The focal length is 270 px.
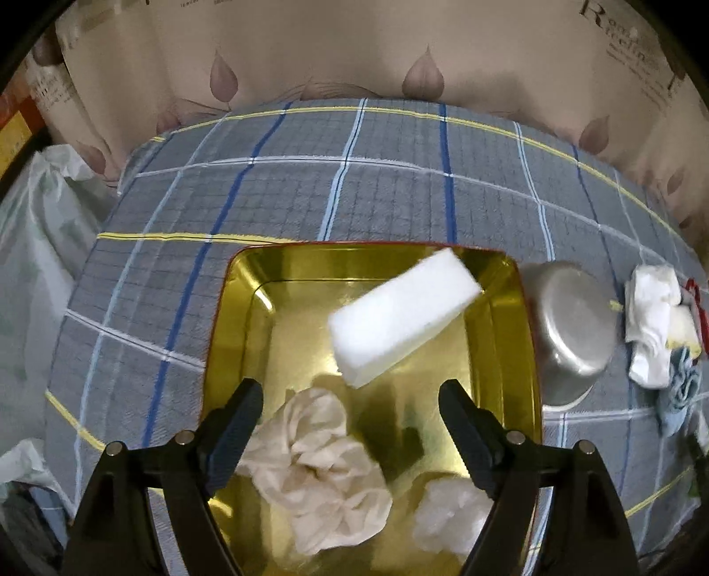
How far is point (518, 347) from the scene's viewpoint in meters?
0.14

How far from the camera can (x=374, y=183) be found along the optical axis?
0.23m

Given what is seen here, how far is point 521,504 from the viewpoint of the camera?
0.04 meters

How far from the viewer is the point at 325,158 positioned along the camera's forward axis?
9.71 inches

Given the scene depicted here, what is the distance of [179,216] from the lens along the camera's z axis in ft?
0.77

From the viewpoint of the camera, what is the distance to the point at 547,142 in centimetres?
25.0

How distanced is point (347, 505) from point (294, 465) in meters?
0.04

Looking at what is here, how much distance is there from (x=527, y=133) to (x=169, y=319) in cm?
46.3

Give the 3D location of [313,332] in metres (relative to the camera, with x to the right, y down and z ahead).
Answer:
(-0.024, 0.018, 0.179)

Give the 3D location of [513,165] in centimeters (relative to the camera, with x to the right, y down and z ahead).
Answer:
(19.0, -16.1, 24.2)

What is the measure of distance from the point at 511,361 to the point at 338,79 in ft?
1.21

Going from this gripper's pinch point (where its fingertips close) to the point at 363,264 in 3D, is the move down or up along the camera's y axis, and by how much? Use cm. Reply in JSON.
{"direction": "up", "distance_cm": 6.0}

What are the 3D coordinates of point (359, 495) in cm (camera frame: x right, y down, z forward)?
(0.5, 10.1, 11.9)

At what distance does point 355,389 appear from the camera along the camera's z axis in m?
0.16

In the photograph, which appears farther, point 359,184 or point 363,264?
point 359,184

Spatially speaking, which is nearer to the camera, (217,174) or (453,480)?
(453,480)

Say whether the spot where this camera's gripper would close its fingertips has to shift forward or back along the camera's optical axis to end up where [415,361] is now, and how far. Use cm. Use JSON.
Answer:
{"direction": "forward", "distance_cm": 3.9}

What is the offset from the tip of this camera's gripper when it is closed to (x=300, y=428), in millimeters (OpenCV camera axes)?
(-26, 30, 0)

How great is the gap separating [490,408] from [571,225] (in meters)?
0.22

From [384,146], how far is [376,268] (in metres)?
0.17

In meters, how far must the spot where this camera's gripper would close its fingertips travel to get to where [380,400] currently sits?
0.04

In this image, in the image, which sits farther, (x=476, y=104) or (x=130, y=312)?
(x=476, y=104)

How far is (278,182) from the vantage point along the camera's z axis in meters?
0.24

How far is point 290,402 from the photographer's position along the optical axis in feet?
0.46

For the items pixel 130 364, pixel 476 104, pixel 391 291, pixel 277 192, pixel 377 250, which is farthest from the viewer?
pixel 476 104

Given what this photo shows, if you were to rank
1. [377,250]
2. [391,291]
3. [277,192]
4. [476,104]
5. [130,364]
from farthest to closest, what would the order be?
[476,104] → [277,192] → [130,364] → [377,250] → [391,291]

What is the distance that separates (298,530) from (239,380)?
0.10 m
